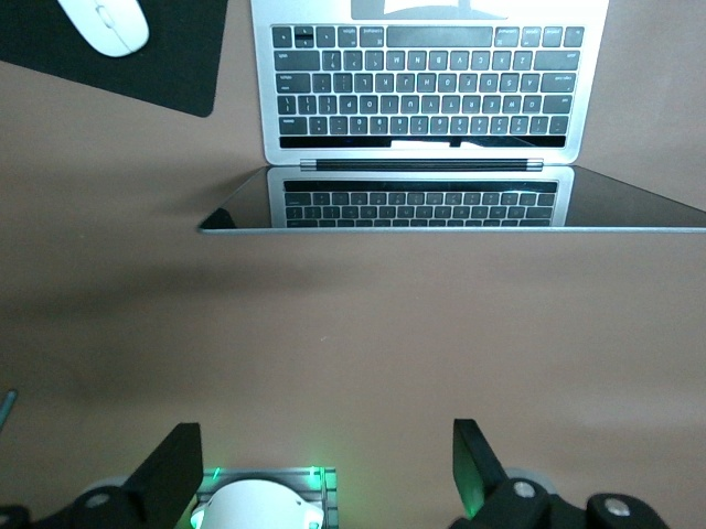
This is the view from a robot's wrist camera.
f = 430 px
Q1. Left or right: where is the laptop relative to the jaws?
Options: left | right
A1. right

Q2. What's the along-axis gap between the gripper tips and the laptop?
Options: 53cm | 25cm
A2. 25cm

